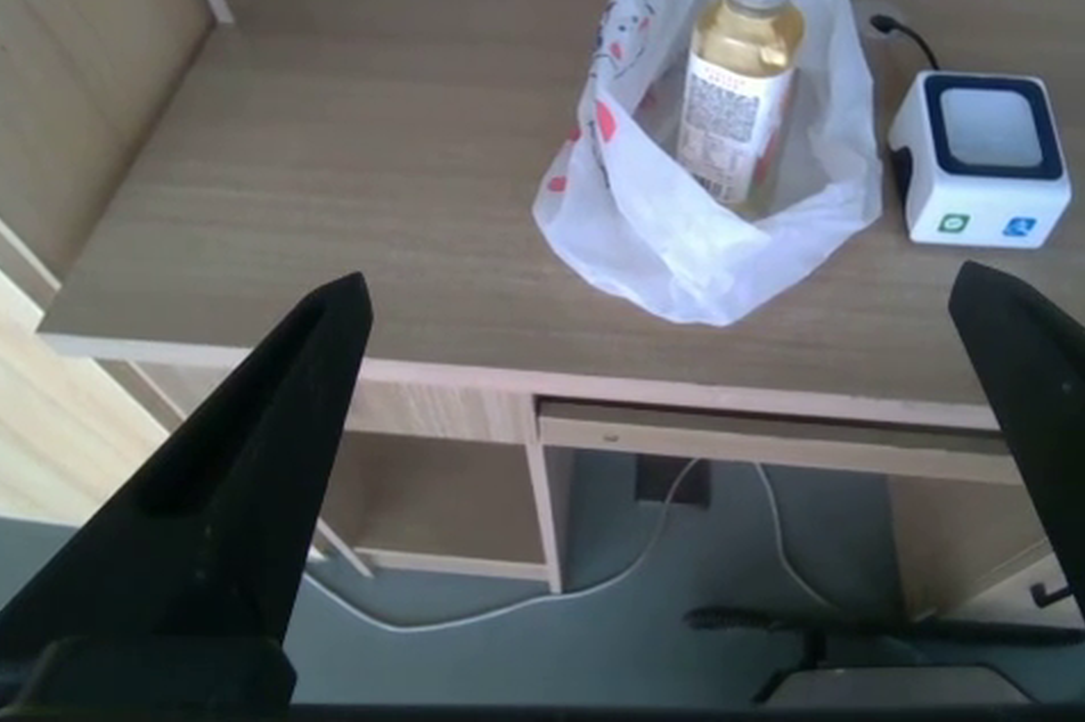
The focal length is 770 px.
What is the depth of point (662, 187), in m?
0.420
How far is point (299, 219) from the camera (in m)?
0.522
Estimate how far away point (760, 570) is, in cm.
107.1
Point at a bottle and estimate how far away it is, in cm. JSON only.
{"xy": [753, 23], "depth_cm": 41.5}
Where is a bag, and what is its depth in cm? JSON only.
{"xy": [657, 244], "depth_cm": 43.5}
